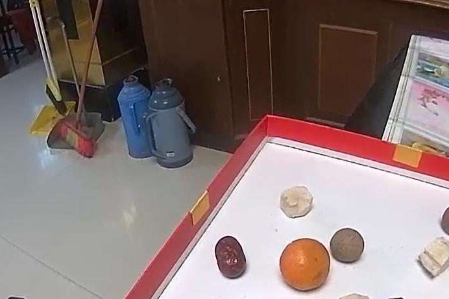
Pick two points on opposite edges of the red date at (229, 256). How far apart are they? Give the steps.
Real size ≈ 2.7 cm
Edge pixels: (223, 237), (236, 277)
Size in pixels = √((236 − 223)² + (277 − 237)²) = 42 px
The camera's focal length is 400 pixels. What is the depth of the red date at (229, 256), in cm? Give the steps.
Distance from the camera = focal length × real size ÷ size in pixels = 400 × 2.7 ÷ 42 = 25.7 cm
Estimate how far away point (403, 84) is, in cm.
48.0
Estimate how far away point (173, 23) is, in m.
1.52
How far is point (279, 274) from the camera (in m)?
0.25
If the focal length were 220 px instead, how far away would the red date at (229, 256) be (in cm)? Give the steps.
Distance from the camera = focal length × real size ÷ size in pixels = 220 × 2.7 ÷ 42 = 14.1 cm
